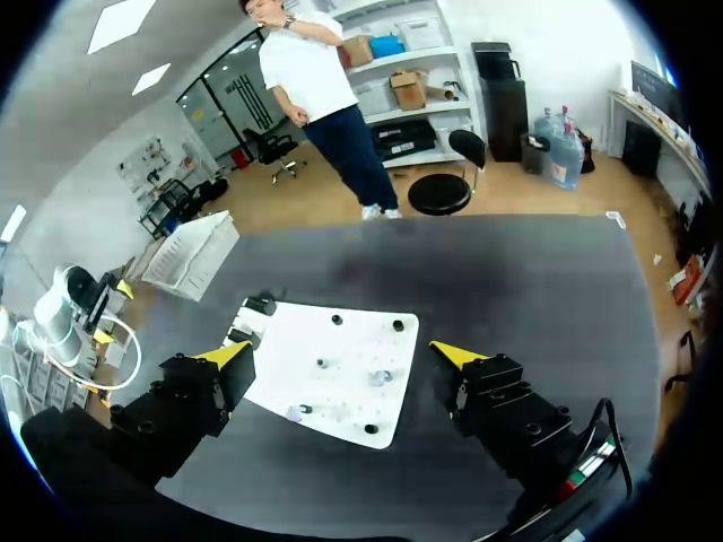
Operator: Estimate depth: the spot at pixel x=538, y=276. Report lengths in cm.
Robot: 23.4
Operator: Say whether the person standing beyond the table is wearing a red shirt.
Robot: No, the shirt is white.
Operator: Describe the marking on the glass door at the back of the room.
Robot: Dark diagonal stripes
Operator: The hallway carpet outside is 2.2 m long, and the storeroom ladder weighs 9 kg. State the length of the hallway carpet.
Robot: 2.2 m
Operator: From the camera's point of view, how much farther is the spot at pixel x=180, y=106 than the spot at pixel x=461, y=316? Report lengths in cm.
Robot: 280.7
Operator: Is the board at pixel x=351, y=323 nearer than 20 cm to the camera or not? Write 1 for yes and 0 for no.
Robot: 0
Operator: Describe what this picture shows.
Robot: Two black grippers with yellow tips reach over a dark table holding a white board with small objects on it, while a person in a white shirt stands beyond the table in a room with shelves.
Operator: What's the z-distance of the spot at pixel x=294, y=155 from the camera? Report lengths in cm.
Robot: 344.5
